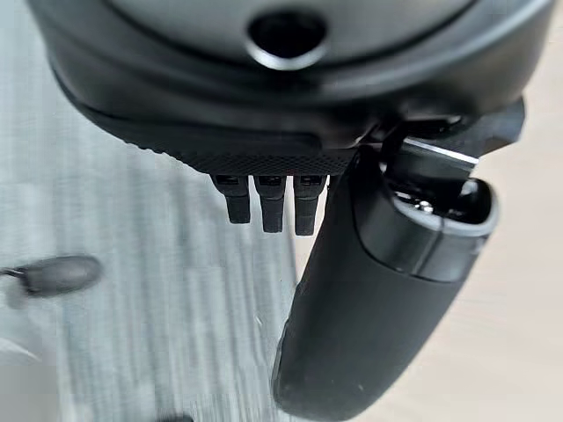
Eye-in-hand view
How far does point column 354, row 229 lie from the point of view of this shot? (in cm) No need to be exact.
6 centimetres
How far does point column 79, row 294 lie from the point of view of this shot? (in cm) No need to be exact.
51 centimetres
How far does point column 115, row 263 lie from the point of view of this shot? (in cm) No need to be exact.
54 centimetres
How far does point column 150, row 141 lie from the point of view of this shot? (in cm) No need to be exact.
6 centimetres
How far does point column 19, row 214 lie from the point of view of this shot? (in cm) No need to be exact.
48 centimetres
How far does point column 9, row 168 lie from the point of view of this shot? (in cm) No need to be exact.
48 centimetres
